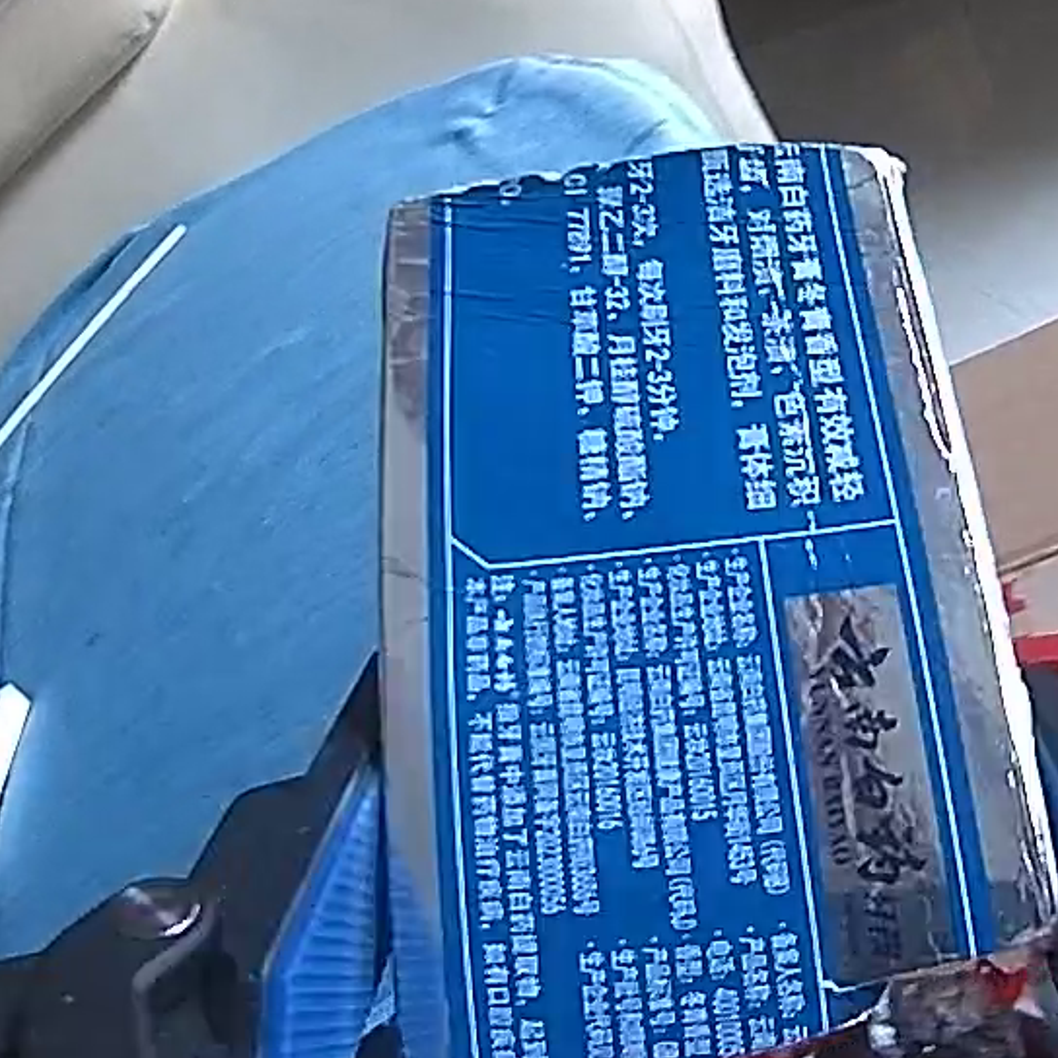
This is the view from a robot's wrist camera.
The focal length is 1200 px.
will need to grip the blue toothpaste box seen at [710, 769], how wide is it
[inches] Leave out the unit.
2.2
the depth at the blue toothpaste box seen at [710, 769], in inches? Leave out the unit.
3.8
